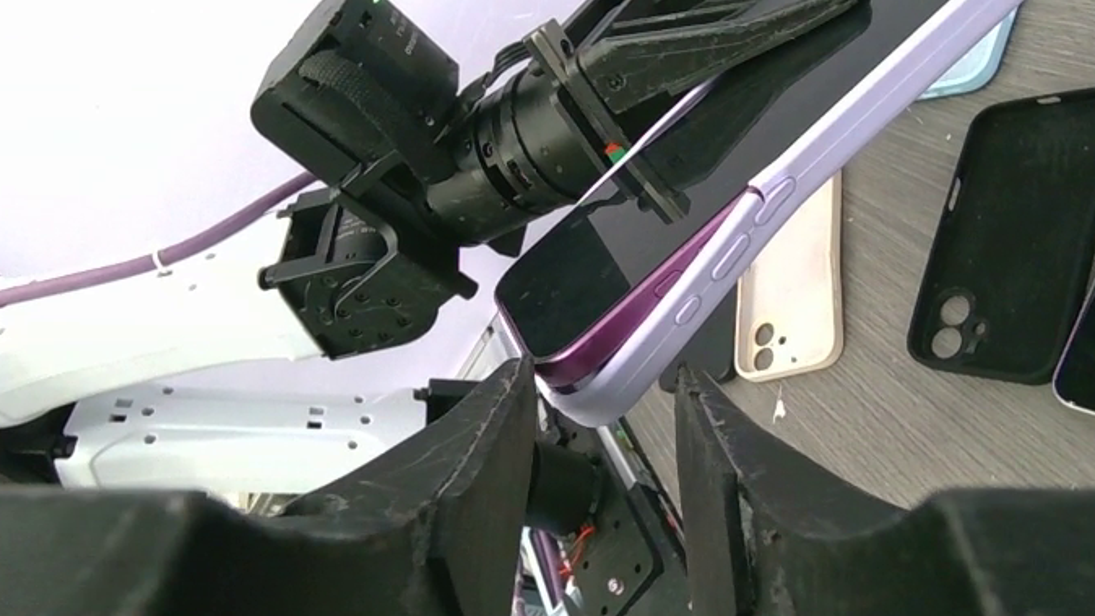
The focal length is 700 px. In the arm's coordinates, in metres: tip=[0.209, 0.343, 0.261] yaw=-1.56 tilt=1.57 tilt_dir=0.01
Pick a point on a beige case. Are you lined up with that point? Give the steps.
Beige case: pixel (787, 347)
Going straight down, the gripper lands at: (601, 380)
Error right in the picture ≈ -0.105 m (as if seen from straight overhead; perspective puts the point's pixel right of the landing spot)
Error up in the picture ≈ 0.175 m
Picture right, in the arm's axes = (cos(yaw), sin(yaw)) = (cos(-1.56), sin(-1.56)) = (0.011, -1.000)
Picture up, in the arm's axes = (-sin(yaw), cos(yaw)) = (1.000, 0.011)
Move = error right × picture right + error up × picture up = -0.105 × (0.011, -1.000) + 0.175 × (1.000, 0.011) = (0.174, 0.107) m
Goal = tip + move = (0.209, 0.343) + (0.174, 0.107) = (0.383, 0.450) m
Distance to move = √(0.174² + 0.107²) = 0.204 m
Lined up (within 0.02 m)? 0.204 ≥ 0.02, so no
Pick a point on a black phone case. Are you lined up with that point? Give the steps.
Black phone case: pixel (1011, 257)
Going straight down, the gripper lands at: (601, 380)
Error right in the picture ≈ 0.032 m
Error up in the picture ≈ 0.156 m
Picture right, in the arm's axes = (cos(yaw), sin(yaw)) = (cos(-1.56), sin(-1.56)) = (0.011, -1.000)
Picture up, in the arm's axes = (-sin(yaw), cos(yaw)) = (1.000, 0.011)
Move = error right × picture right + error up × picture up = 0.032 × (0.011, -1.000) + 0.156 × (1.000, 0.011) = (0.156, -0.030) m
Goal = tip + move = (0.209, 0.343) + (0.156, -0.030) = (0.365, 0.313) m
Distance to move = √(0.156² + (-0.030)²) = 0.159 m
Lined up (within 0.02 m)? 0.159 ≥ 0.02, so no
